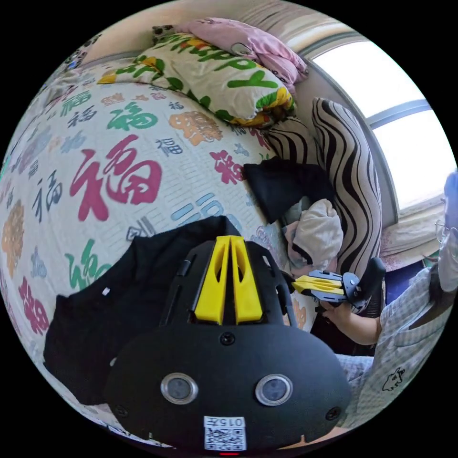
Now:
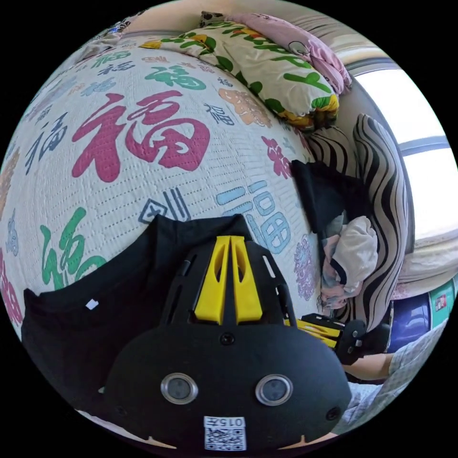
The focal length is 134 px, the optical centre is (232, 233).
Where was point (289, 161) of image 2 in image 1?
[241, 166]
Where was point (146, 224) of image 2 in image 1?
[130, 241]
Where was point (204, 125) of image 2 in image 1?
[157, 162]
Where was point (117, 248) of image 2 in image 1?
[117, 257]
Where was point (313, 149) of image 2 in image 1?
[272, 144]
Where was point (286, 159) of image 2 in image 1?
[238, 165]
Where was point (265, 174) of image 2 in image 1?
[212, 187]
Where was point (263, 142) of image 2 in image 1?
[211, 158]
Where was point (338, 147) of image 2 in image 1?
[296, 137]
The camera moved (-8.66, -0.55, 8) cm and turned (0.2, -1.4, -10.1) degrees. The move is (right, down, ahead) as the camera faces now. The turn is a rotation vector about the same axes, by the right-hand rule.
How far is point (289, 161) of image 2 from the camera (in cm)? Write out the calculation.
Match in image 1: (241, 166)
Lens distortion: too large to triangulate
Estimated depth ≈ 33.0 cm
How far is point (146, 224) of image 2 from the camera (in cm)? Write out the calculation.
Match in image 1: (130, 241)
Lens distortion: too large to triangulate
Estimated depth ≈ 12.1 cm
